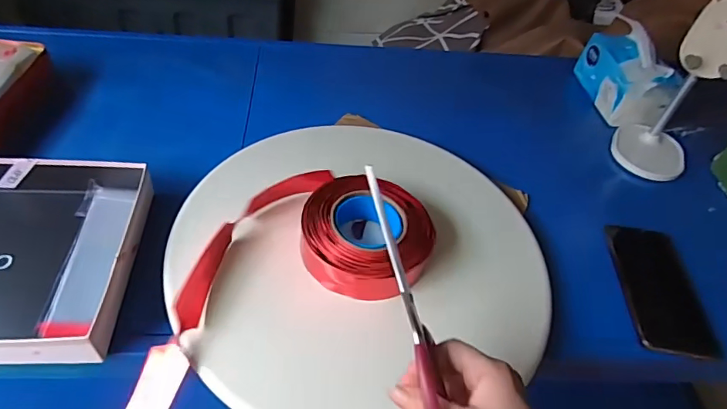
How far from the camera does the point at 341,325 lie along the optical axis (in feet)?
1.46

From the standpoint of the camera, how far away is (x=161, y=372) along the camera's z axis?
1.298 ft

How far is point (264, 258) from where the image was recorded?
0.49m

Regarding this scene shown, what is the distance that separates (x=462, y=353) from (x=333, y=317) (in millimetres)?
147

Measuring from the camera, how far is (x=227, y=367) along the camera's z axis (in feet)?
1.35

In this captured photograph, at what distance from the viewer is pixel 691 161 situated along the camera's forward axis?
0.74m

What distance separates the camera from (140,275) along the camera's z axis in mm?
472

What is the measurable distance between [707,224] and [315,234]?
549 millimetres

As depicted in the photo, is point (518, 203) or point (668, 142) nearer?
point (518, 203)

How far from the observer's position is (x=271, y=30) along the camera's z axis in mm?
1320

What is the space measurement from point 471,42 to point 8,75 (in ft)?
3.38

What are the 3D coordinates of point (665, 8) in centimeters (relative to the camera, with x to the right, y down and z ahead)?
(61.0, -39.9, 96.7)

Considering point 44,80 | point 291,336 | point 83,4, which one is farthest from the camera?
point 83,4

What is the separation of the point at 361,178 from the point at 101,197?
12.40 inches

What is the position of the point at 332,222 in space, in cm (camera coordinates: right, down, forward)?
(-3.3, 1.9, 48.0)

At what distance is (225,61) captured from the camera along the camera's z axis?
79.0cm

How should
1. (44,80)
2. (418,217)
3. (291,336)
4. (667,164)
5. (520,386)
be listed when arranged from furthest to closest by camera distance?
(667,164)
(44,80)
(418,217)
(291,336)
(520,386)

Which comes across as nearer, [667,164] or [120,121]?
[120,121]

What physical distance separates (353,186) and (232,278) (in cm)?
16.2

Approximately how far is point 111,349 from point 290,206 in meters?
0.22

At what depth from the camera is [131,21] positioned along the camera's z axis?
1.33 m

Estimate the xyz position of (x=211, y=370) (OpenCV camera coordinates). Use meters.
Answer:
(-0.137, 0.148, 0.409)

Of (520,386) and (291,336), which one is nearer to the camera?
(520,386)
